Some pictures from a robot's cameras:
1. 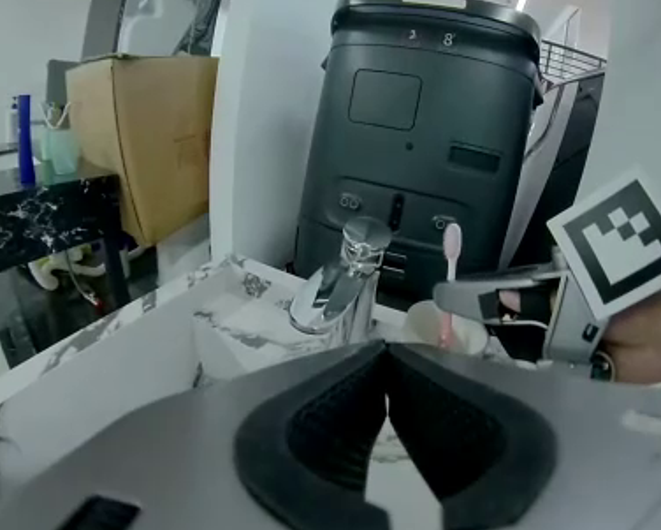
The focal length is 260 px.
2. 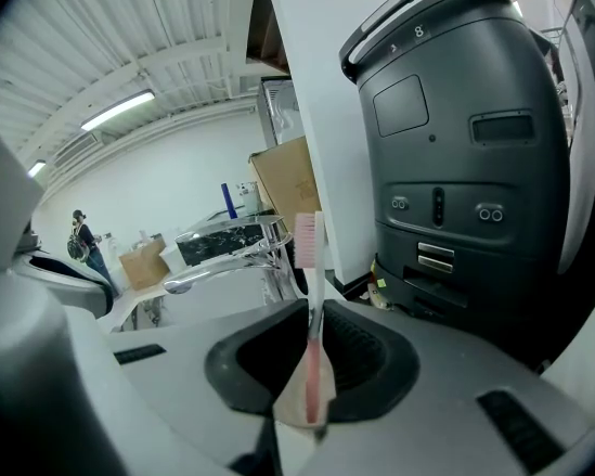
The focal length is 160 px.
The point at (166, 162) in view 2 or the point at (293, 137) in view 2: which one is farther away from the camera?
The point at (166, 162) in view 2

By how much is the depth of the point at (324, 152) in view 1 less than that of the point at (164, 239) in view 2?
2202 millimetres

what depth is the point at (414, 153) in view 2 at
~296 millimetres

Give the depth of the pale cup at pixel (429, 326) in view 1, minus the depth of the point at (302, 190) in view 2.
-484 millimetres

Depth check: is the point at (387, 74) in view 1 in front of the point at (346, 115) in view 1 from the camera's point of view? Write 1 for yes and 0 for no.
1

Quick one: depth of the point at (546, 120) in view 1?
~614 millimetres

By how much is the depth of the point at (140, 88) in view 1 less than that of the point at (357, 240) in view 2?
280 millimetres

